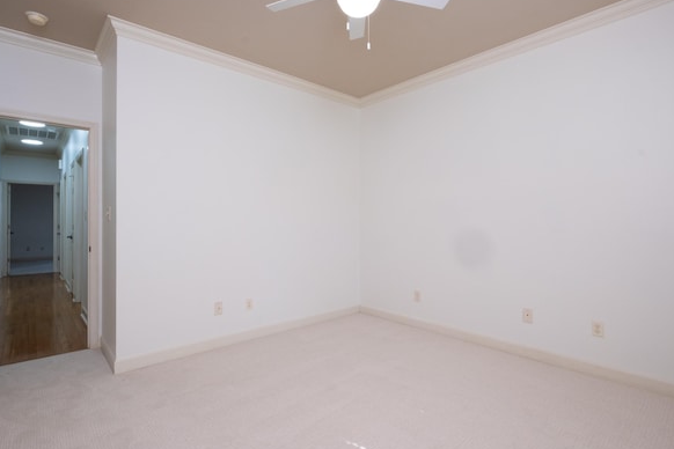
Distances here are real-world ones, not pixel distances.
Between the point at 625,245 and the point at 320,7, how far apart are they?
2801 mm

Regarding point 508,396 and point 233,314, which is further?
point 233,314

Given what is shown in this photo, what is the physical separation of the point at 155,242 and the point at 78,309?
110 inches

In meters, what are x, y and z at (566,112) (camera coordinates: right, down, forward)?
(1.84, -0.90, 2.87)

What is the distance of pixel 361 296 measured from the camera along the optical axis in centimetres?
460

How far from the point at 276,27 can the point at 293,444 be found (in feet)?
9.49

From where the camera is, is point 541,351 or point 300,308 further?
point 300,308

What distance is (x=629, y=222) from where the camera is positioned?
8.46 feet

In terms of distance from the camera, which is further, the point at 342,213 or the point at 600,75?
the point at 342,213

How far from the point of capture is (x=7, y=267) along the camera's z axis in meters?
7.63

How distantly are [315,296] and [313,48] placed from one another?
8.51ft

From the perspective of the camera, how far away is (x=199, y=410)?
2.17 m

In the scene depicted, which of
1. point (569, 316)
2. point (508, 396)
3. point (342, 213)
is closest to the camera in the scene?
point (508, 396)

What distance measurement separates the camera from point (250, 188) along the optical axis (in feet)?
11.6

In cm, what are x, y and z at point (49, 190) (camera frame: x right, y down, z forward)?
(-906, -107, 1105)

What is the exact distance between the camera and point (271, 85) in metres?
3.70

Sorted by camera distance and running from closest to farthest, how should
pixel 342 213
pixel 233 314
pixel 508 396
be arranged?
pixel 508 396 → pixel 233 314 → pixel 342 213

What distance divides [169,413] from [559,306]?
117 inches

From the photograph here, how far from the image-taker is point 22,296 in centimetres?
539

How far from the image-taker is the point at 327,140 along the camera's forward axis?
14.0ft

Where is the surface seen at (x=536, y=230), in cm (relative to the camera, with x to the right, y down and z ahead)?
(170, 6, 303)

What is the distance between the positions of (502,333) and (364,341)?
1269 mm

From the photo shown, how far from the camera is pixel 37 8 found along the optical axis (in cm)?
250
